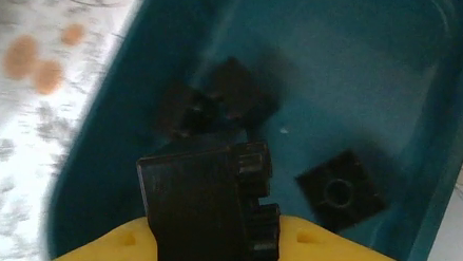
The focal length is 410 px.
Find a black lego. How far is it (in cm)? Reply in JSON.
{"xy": [198, 240], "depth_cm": 7.8}
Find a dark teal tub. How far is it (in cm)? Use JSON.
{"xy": [379, 43], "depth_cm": 22.9}
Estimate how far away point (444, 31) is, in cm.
21.6
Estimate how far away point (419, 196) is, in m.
0.170
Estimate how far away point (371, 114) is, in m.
0.219
